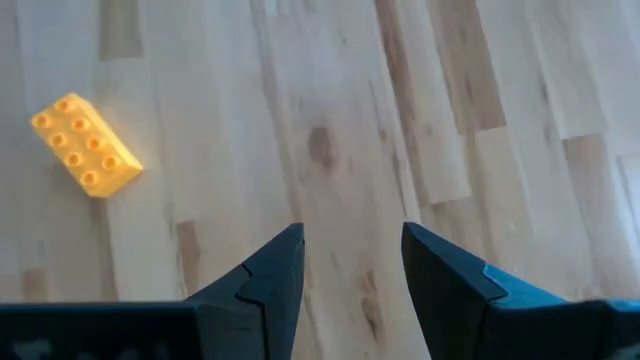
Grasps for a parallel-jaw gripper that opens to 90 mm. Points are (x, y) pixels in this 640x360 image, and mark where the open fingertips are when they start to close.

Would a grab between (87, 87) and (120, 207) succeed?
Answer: Yes

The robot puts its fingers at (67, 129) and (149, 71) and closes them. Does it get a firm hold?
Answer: No

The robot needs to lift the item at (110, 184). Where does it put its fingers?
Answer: [[60, 173], [128, 125]]

